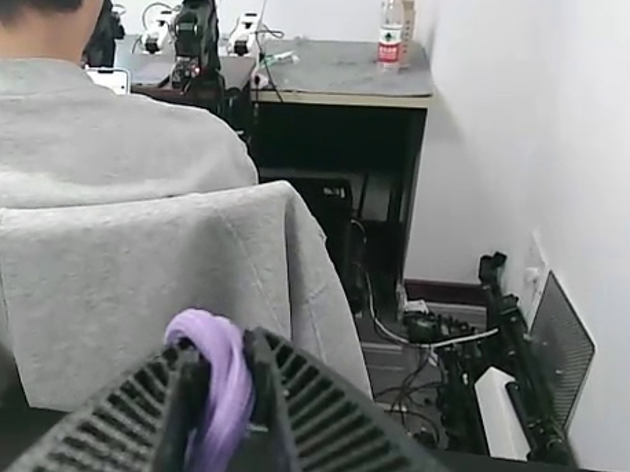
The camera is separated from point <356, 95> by 1694 mm.
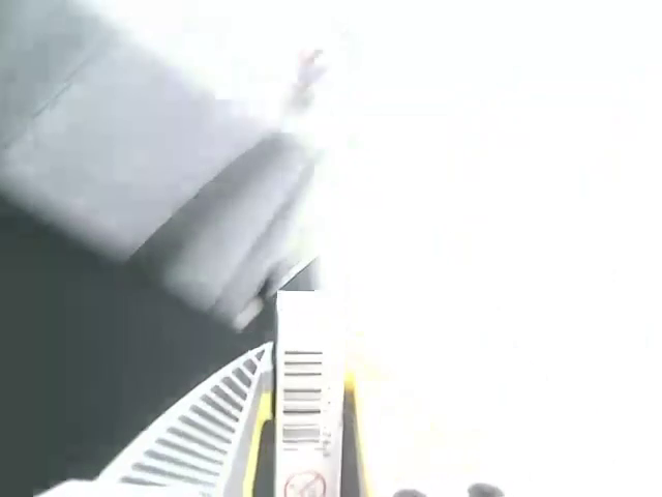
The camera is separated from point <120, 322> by 392 mm.
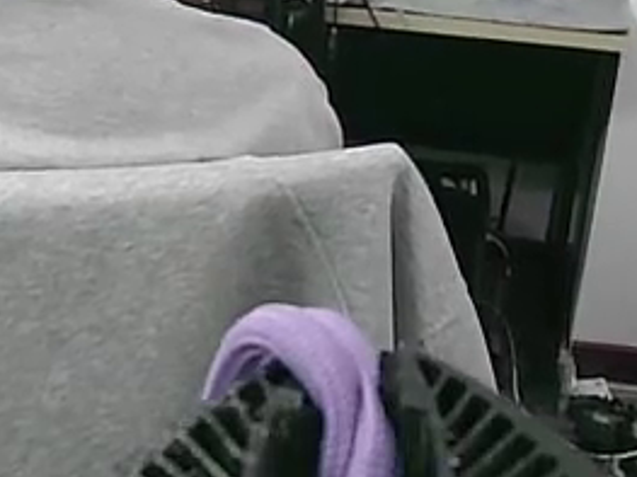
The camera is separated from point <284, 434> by 124 mm.
